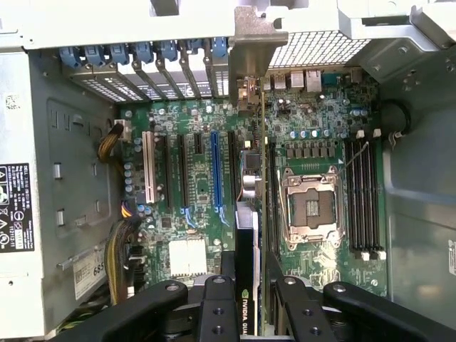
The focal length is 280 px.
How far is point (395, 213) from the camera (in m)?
0.331
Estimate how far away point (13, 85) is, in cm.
20.1
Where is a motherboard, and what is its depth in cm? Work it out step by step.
Position in the image: (182, 146)
Edge pixels: (124, 196), (381, 183)
Apparent size = sqrt((381 - 124)^2 + (196 - 183)^2) = 257 px
Actual size ≈ 31.8 cm
Distance = focal length * actual size / apparent size = 280 * 31.8 / 257 = 34.6 cm
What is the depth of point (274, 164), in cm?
34.1
